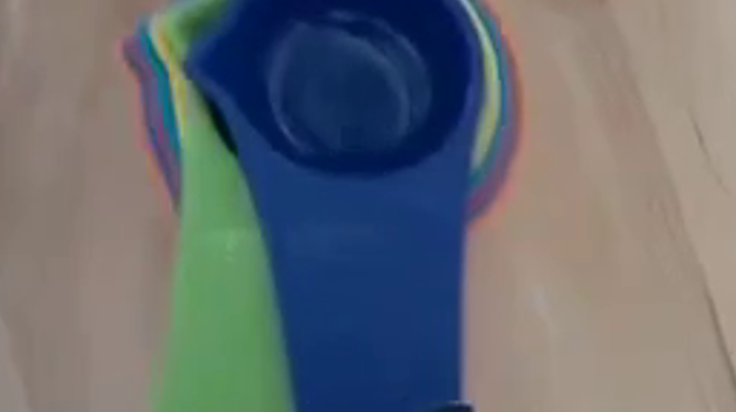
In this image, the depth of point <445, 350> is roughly 19.1 cm.
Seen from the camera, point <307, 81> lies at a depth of 20.4 cm.
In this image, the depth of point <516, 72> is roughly 28.1 cm.
